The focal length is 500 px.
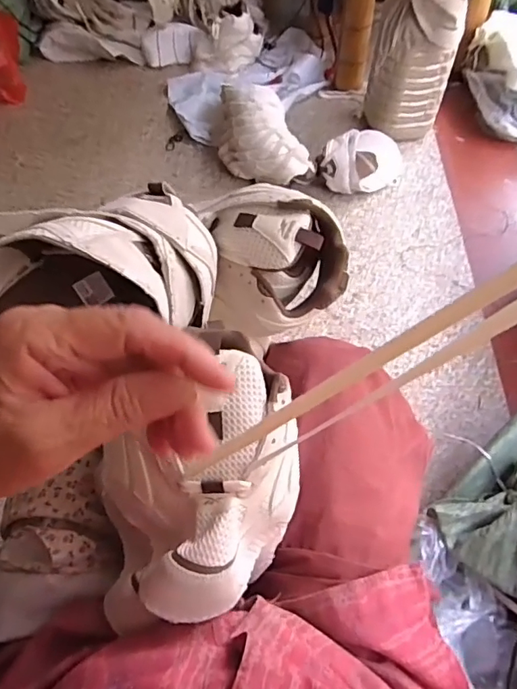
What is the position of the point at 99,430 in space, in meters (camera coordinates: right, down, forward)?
(-0.061, 0.033, 0.191)

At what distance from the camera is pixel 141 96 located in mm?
1553

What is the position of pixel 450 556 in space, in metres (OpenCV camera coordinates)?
(0.259, 0.287, 0.665)

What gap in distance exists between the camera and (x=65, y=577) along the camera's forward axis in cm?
39.2

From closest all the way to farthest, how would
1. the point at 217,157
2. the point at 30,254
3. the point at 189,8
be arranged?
the point at 30,254 < the point at 217,157 < the point at 189,8

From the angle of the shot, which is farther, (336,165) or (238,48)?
(238,48)

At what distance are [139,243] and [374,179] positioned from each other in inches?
41.57

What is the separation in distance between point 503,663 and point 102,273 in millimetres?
681

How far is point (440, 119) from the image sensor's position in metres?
1.510

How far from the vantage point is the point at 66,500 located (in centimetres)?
41.7

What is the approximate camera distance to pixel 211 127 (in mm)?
1423

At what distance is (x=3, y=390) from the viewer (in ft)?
0.616

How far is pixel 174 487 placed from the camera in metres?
0.339

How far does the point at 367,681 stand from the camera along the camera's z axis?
0.344 m

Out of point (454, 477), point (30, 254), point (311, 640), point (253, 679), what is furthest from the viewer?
point (454, 477)

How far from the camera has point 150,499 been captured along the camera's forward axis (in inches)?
13.78

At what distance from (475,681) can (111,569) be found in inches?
20.38

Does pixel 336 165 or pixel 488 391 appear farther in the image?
pixel 336 165

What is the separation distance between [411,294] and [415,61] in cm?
60.4

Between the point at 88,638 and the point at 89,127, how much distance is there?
1447 mm

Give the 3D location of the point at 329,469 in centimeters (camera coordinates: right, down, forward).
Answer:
(6.2, 11.0, 43.3)

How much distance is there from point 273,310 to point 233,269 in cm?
5.2

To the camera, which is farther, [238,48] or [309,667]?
[238,48]
